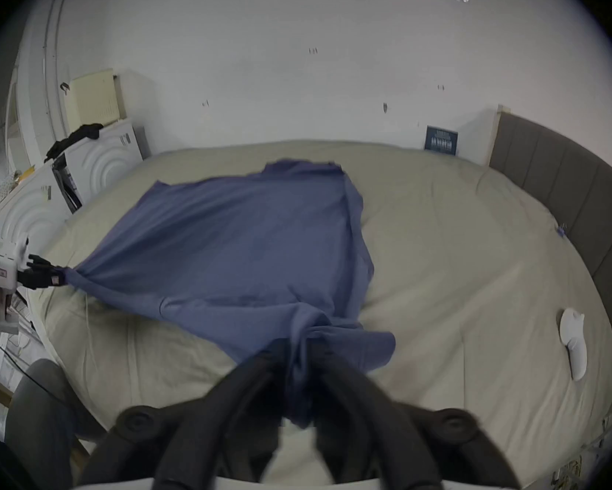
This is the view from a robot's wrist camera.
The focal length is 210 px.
(1) In this picture, how far from the camera is the spot at pixel <224, 85>?
Solution: 87.4 centimeters
(2) I need the actual distance from the spot at pixel <184, 360> to the spot at pixel <256, 120>, not the on-screen one.
Solution: 113.1 centimeters
(3) Quick check: how far is the spot at pixel <442, 181> from the spot at pixel <224, 85>?
Solution: 114.2 centimeters
(4) Guess how far the spot at pixel <444, 331> is from the lens.
Solution: 21.0 centimeters
(5) Please identify which of the spot at pixel <184, 360> and the spot at pixel <442, 181> is nearest the camera.
Solution: the spot at pixel <184, 360>
(6) Guess how far the spot at pixel <419, 153> is from the lens.
Solution: 75.7 centimeters
(7) How far does the camera sit from the spot at pixel <183, 205>?
Solution: 45.2 centimeters
(8) Depth estimate for the spot at pixel <256, 120>, please.
Solution: 98.2 centimeters
